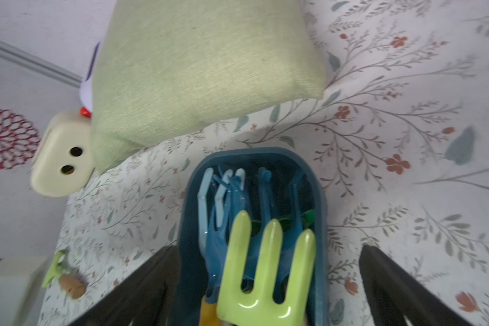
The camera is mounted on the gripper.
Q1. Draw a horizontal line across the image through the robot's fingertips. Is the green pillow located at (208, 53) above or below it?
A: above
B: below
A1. A: above

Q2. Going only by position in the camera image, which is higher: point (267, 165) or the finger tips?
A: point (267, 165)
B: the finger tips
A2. A: point (267, 165)

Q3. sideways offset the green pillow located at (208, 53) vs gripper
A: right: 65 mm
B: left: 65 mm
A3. B: left: 65 mm

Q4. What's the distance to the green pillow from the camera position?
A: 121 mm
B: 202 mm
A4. B: 202 mm

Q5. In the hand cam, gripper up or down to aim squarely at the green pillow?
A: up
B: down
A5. A: up

